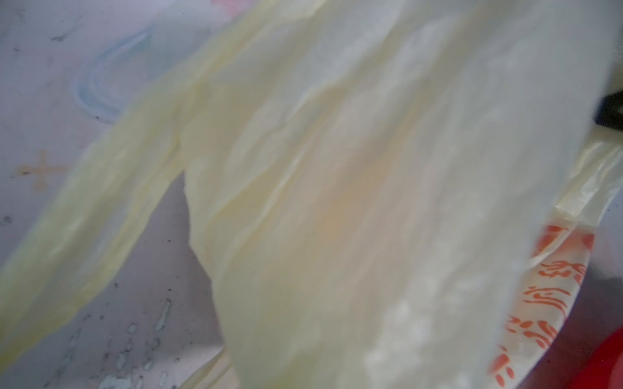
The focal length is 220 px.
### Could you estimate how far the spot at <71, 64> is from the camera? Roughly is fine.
I'd estimate 14 cm.

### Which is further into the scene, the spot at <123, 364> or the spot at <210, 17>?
The spot at <210, 17> is further.

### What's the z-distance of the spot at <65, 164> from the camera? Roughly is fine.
I'd estimate 13 cm.

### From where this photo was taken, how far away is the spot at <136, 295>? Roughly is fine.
13 cm, roughly.

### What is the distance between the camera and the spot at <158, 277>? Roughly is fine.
I'd say 13 cm.

